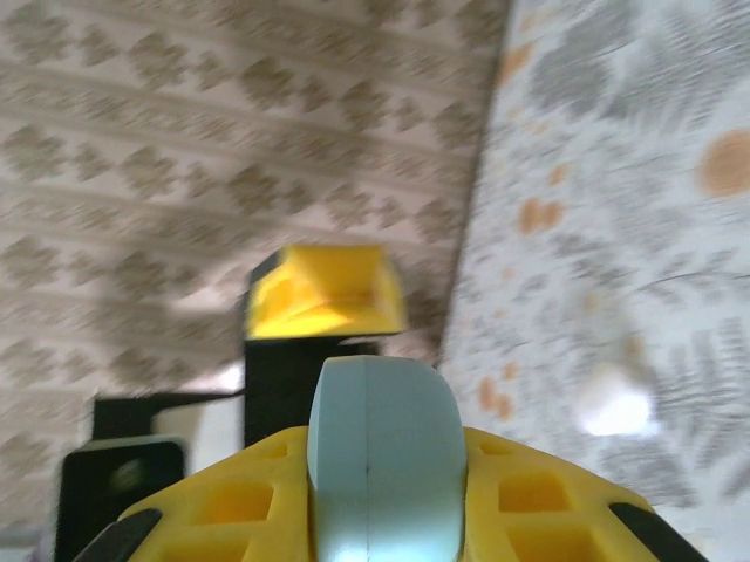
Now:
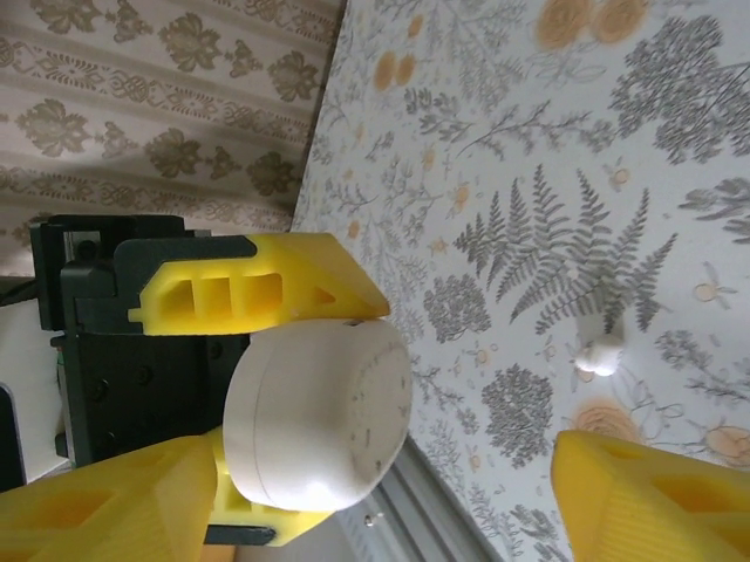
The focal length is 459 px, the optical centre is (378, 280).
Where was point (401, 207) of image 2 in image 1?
[562, 352]
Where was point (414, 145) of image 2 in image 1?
[569, 289]
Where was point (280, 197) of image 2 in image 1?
[427, 330]
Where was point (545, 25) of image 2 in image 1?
[710, 171]
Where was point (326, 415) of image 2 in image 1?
moved
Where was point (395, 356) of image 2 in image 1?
moved
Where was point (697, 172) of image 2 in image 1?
out of view
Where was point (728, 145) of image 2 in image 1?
out of view
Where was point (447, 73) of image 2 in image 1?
[599, 218]
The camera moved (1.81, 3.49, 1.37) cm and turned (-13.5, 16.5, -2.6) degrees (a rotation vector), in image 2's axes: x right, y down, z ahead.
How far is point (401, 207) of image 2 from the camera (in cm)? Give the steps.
Match in image 1: (562, 352)
Lens distortion: small
Corrected for the turn = (562, 352) rotated by (13.5, -16.5, 2.6) degrees = (419, 246)
Shift in y = 246 - 207 = 39 px
Pixels from centre = 246 - 280 = -34 px
Depth = (focal length * move down - pixels from centre * move ahead) / shift = (459 * 3.49 - (-34) * 1.37) / 39 = (1601.91 - (-46.58)) / 39 = 1648.49 / 39 = 42.3 cm
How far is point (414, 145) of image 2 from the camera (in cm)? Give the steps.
Match in image 1: (569, 289)
Lens distortion: small
Corrected for the turn = (569, 289) rotated by (13.5, -16.5, 2.6) degrees = (431, 187)
Shift in y = 187 - 145 = 42 px
Pixels from centre = 187 - 280 = -93 px
Depth = (focal length * move down - pixels from centre * move ahead) / shift = (459 * 3.49 - (-93) * 1.37) / 42 = (1601.91 - (-127.41)) / 42 = 1729.32 / 42 = 41.2 cm
